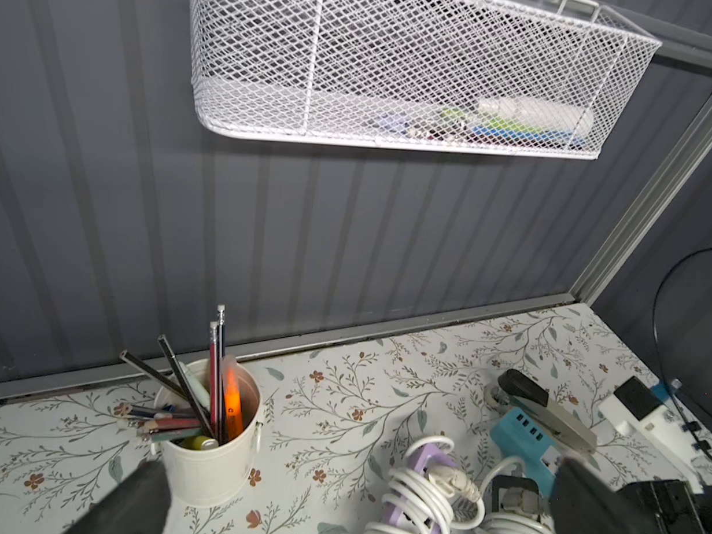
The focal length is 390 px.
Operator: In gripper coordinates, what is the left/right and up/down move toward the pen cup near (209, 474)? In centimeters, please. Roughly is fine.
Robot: left: 14 centimeters, down: 24 centimeters
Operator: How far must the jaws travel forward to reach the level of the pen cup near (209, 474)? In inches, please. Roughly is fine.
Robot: 7 inches
